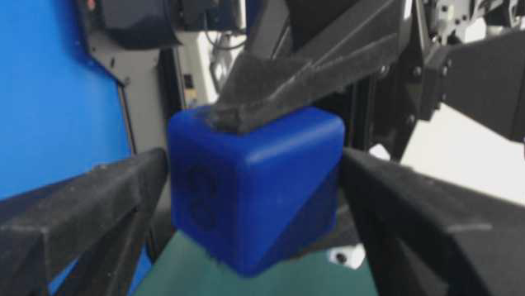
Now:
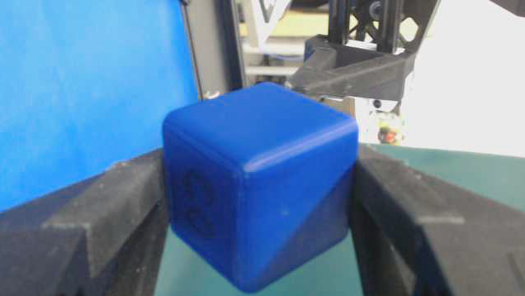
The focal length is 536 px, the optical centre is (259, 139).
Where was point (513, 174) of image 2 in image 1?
hidden
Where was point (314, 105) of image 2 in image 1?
moved
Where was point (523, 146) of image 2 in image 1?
hidden
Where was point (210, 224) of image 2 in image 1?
moved
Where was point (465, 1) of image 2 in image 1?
hidden
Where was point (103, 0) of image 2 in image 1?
[20, 88]
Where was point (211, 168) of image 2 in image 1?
moved
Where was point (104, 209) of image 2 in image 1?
on the gripper
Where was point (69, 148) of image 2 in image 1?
out of view
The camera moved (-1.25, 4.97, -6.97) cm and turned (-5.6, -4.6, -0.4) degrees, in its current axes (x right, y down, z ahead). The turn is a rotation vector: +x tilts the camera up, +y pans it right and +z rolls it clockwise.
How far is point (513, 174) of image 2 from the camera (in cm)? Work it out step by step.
Match in image 1: hidden, so can't triangulate
Depth ~ 76.9 cm
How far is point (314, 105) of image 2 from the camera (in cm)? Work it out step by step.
Match in image 1: it moved, so can't triangulate
Depth ~ 15.0 cm
